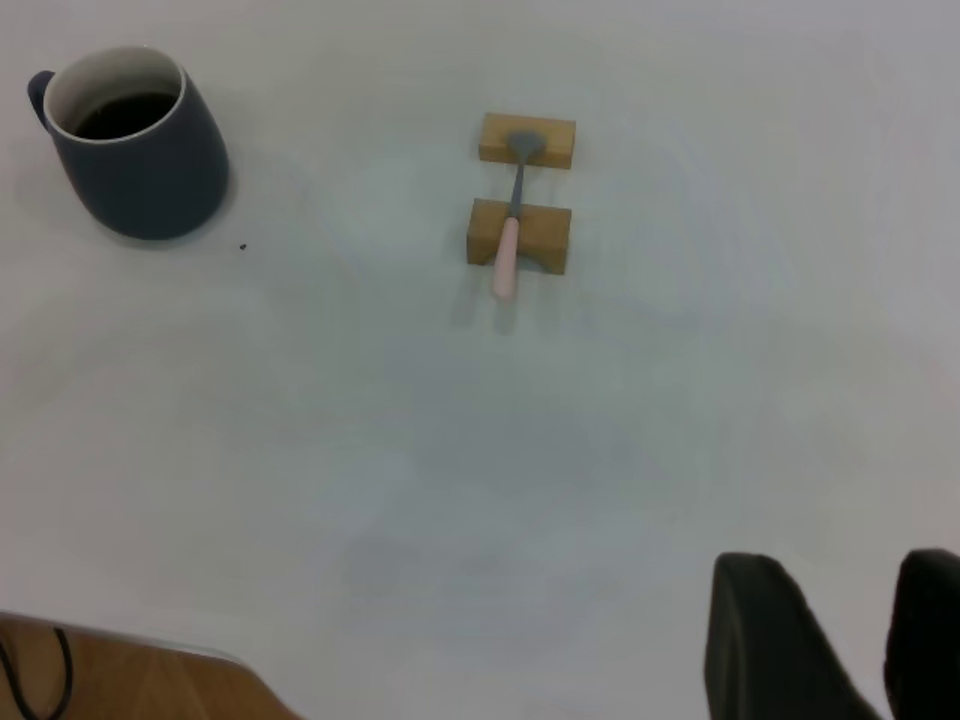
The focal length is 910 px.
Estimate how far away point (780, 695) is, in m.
0.086
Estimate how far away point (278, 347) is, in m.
0.545
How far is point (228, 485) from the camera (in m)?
0.500
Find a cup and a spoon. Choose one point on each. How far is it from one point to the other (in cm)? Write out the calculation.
Cup: pixel (128, 120), depth ≈ 57.3 cm
Spoon: pixel (525, 143), depth ≈ 61.0 cm
Difference across the image ≈ 25.0 cm
Depth difference = 61.0 − 57.3 = 3.7 cm
Distance = √(difference across the image² + depth difference²) = √(25.0² + 3.7²) = 25.3 cm
